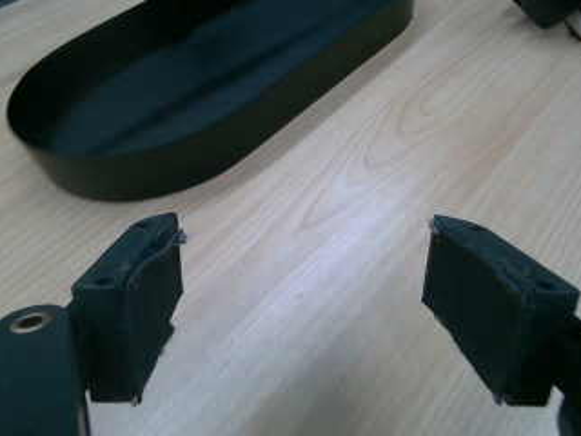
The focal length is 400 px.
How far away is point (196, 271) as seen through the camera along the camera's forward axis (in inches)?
6.45

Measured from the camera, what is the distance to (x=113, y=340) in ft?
0.23

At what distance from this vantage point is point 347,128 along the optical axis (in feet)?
0.70

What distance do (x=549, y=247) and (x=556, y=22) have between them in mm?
167

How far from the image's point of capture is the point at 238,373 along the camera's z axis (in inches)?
5.33

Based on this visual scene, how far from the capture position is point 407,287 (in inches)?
5.92

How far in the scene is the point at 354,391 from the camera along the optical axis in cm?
12.9

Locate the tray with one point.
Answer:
[155,171]

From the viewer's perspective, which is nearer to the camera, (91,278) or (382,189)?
(91,278)

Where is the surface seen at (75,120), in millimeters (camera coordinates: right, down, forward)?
(-138, -62, 243)

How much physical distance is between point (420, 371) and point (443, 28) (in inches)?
9.21

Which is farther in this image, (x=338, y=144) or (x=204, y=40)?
(x=204, y=40)

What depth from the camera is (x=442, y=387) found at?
0.13m

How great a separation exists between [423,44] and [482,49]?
3.5 cm

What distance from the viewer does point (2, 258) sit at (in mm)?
178

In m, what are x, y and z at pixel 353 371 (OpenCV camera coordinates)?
(0.021, 0.051, 0.133)

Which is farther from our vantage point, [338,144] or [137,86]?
[137,86]

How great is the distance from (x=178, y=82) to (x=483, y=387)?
0.24 meters
